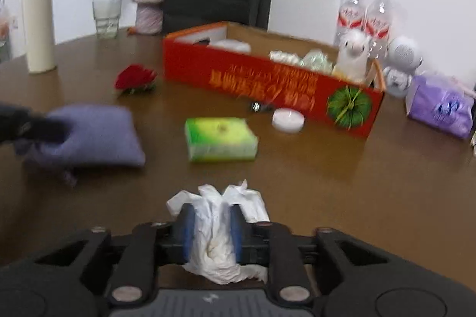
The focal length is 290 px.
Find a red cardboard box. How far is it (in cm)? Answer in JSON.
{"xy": [268, 82], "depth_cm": 36.2}
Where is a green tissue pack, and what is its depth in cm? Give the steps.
Position in the image: (220, 139)
Edges: (186, 140), (258, 139)
Span in the image = √((258 − 186)² + (140 − 139)²) = 72 px
Physical span ≈ 6.9 cm
Distance from the camera = focal length × physical span ÷ span in the image = 290 × 6.9 ÷ 72 = 27.8 cm
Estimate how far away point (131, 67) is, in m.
0.381
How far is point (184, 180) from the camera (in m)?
0.246
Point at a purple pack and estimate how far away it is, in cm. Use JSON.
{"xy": [440, 107], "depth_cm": 37.3}
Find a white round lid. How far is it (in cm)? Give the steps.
Position in the image: (288, 120)
Edges: (272, 117), (304, 124)
Span in the image = √((304 − 272)² + (124 − 117)²) = 33 px
Physical span ≈ 4.0 cm
Distance from the camera = focal length × physical span ÷ span in the image = 290 × 4.0 ÷ 33 = 35.2 cm
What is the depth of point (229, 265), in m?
0.120
